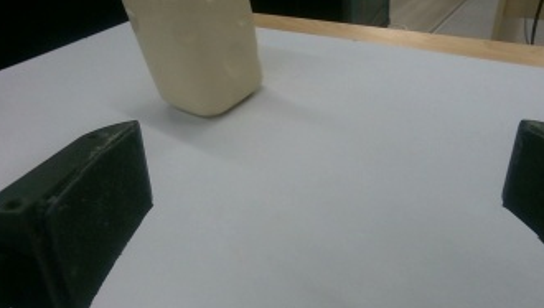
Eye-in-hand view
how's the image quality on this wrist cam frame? It's a bit soft and grainy, with dim lighting.
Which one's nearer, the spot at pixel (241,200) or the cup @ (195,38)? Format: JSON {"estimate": "spot at pixel (241,200)"}
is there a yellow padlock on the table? No, there's no padlock in view.
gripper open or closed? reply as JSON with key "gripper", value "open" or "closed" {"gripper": "open"}
